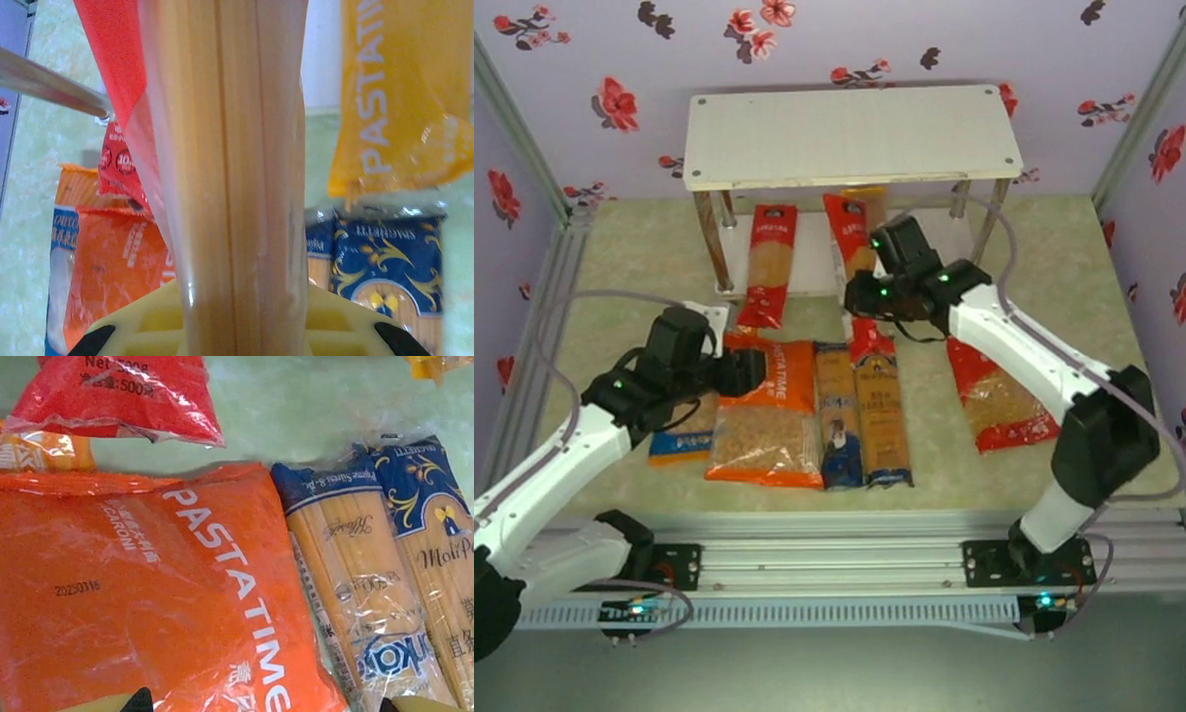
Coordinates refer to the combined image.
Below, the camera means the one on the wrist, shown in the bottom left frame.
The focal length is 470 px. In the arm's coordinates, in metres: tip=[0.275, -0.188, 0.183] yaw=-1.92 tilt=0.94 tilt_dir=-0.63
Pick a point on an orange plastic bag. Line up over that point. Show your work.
Orange plastic bag: at (120, 592)
Going straight down, the gripper lands at: (180, 705)
Error right in the image: about -0.027 m
Error up in the image: about 0.040 m
Image right, in the arm's axes = (cos(yaw), sin(yaw)) = (cos(-1.92), sin(-1.92)) = (-0.342, -0.940)
Image up, in the arm's axes = (-sin(yaw), cos(yaw)) = (0.940, -0.342)
Move = error right * image right + error up * image up = -0.027 * (-0.342, -0.940) + 0.040 * (0.940, -0.342) = (0.047, 0.012) m
Target = tip + move = (0.275, -0.188) + (0.047, 0.012) = (0.322, -0.176) m
Length of the move = sqrt(0.047^2 + 0.012^2) = 0.049 m
Already lined up (within 0.02 m)? 0.049 >= 0.02, so no
